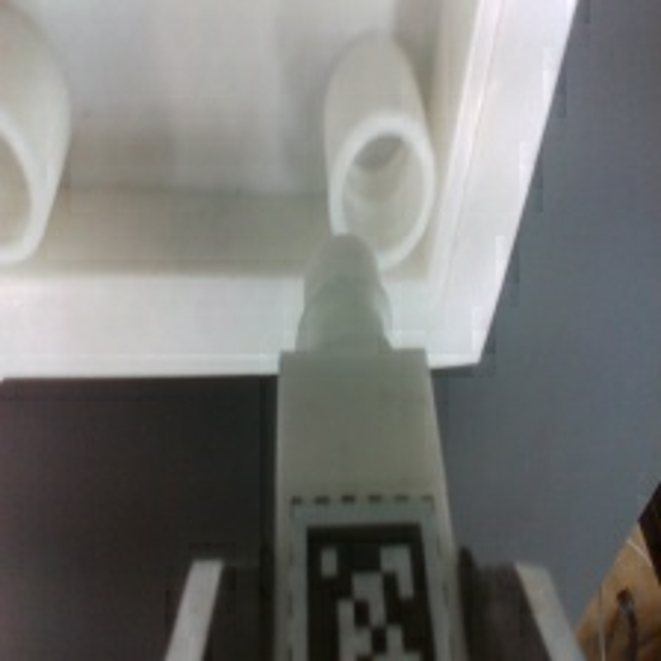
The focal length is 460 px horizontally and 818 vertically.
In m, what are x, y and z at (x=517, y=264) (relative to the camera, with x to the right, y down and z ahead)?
(0.078, -0.015, 0.199)

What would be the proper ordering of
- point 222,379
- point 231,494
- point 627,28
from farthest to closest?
point 231,494 > point 222,379 > point 627,28

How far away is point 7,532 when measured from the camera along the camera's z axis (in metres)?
0.246

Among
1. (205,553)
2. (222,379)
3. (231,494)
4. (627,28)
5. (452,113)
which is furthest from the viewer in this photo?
(205,553)

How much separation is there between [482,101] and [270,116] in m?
0.068

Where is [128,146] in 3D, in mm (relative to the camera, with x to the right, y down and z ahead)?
(-69, -34, 157)

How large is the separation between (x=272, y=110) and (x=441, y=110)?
0.181 feet

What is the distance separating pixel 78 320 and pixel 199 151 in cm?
5.0

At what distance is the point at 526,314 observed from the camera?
21.2 centimetres

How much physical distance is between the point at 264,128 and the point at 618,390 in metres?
0.198

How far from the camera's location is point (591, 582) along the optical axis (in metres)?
0.332

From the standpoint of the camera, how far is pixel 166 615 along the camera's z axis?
297mm

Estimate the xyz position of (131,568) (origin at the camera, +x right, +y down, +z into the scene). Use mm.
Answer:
(-118, 79, 271)

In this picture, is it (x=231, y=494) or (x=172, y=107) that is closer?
(x=172, y=107)

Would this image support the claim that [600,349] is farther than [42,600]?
No

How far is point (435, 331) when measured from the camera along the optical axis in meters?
0.172

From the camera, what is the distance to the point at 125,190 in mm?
162

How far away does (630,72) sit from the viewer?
0.166 m

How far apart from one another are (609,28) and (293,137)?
10.9cm

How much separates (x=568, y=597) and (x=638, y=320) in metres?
0.164

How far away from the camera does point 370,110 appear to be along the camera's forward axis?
135mm

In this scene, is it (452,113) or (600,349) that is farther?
(600,349)

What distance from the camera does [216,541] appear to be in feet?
0.873
